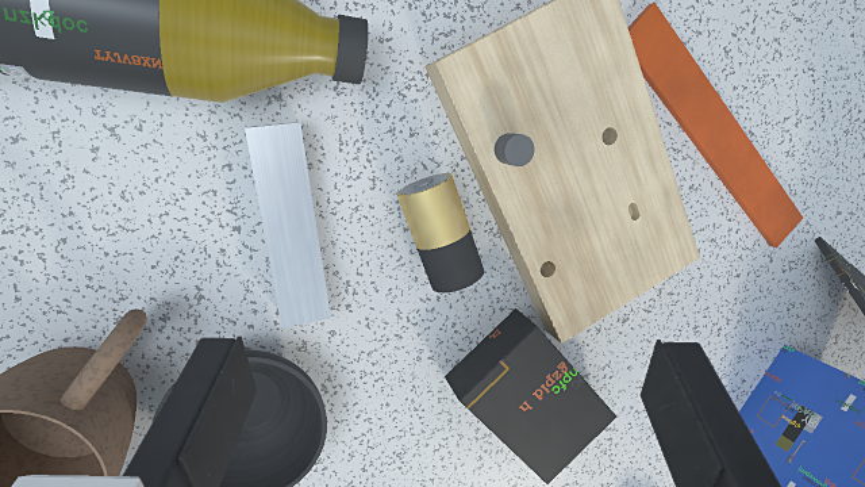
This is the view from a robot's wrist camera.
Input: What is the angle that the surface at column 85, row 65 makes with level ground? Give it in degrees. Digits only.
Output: 51
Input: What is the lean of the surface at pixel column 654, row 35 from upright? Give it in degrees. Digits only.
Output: 90
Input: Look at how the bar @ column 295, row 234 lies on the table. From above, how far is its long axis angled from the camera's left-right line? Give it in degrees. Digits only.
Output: 84
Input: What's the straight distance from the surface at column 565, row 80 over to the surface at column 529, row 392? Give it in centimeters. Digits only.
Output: 18.7
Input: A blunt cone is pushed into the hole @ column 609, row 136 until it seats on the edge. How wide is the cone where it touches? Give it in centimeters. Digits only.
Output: 1.0
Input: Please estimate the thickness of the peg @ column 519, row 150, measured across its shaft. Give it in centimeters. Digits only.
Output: 1.7
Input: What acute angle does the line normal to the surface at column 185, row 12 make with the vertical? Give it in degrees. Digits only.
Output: 1
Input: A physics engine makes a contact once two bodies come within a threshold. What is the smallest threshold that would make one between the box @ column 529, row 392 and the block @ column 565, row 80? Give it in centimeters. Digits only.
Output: 0.5
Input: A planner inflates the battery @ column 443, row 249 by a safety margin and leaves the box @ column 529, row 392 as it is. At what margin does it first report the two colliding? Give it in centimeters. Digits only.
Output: 4.6
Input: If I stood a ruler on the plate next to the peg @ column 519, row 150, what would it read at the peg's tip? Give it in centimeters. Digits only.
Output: 1.5
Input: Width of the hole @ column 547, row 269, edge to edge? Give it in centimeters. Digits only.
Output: 1.0
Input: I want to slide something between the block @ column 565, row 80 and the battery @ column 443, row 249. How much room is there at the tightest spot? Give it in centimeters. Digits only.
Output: 1.6
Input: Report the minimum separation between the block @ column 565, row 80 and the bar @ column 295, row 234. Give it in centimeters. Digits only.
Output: 7.6
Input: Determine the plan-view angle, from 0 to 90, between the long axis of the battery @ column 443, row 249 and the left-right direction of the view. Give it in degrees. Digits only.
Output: 70
